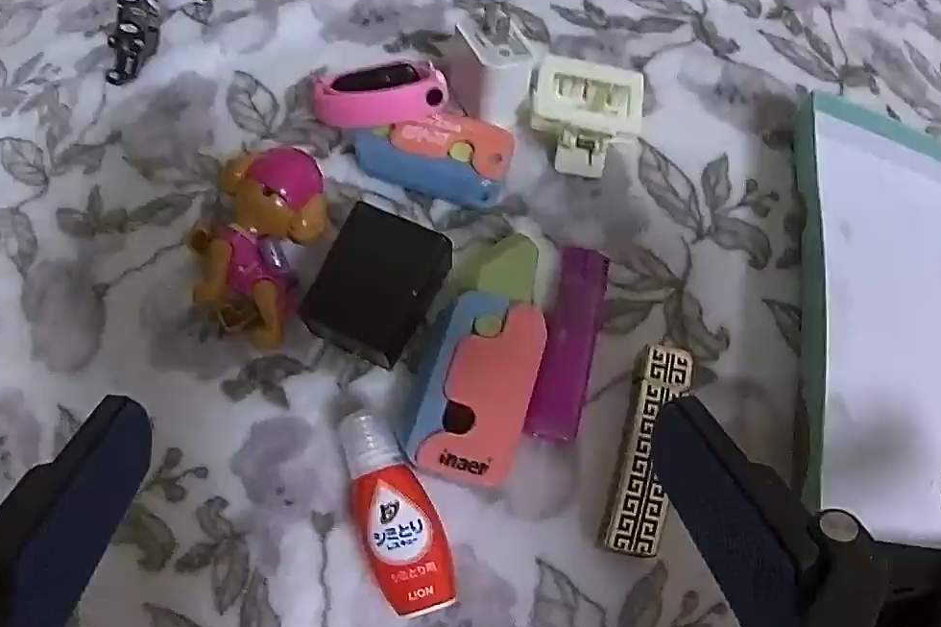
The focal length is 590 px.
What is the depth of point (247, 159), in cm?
23.7
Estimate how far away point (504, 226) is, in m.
0.25
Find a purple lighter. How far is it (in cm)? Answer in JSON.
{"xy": [558, 397], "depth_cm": 20.6}
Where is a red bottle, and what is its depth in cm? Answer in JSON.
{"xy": [398, 522], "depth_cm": 17.7}
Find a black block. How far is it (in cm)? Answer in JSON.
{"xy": [377, 284], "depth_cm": 21.4}
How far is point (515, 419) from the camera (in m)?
0.19
